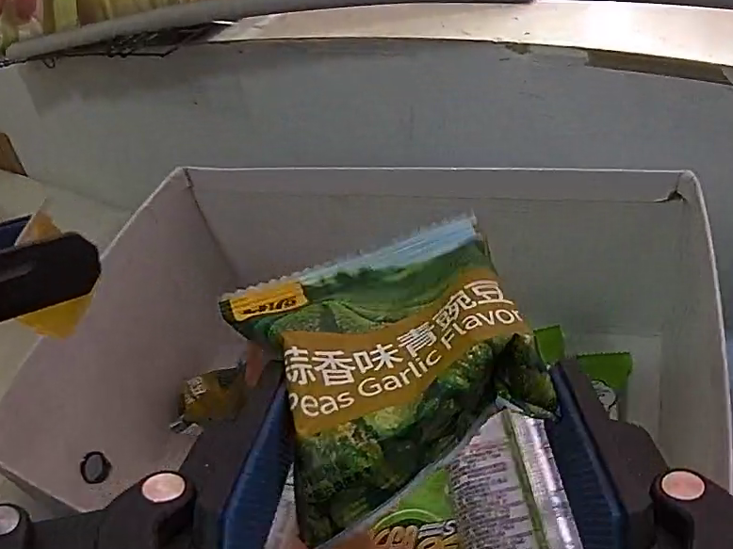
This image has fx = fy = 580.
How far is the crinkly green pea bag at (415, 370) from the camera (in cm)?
11.5
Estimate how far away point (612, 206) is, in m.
0.265
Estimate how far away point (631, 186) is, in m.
0.256
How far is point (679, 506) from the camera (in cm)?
6.9
